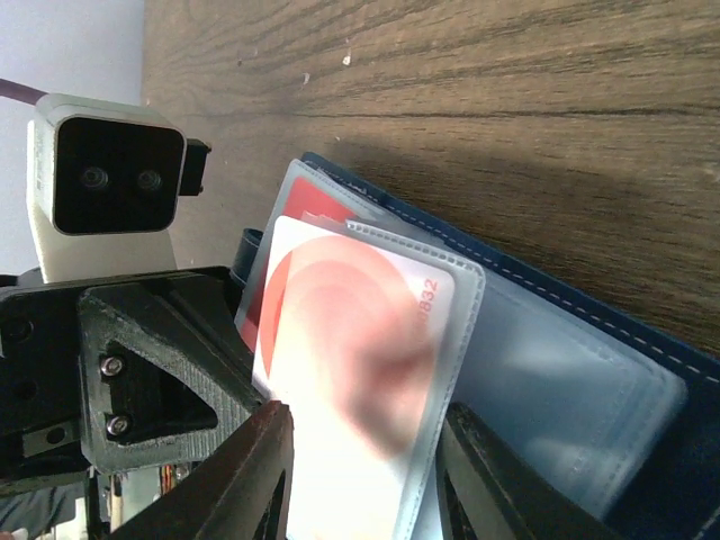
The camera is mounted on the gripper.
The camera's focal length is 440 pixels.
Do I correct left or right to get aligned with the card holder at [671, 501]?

The answer is right.

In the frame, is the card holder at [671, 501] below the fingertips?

Yes.

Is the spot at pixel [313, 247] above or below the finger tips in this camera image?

The spot at pixel [313, 247] appears above the finger tips in the camera image.

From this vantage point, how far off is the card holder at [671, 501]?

Depth: 7.6 centimetres.

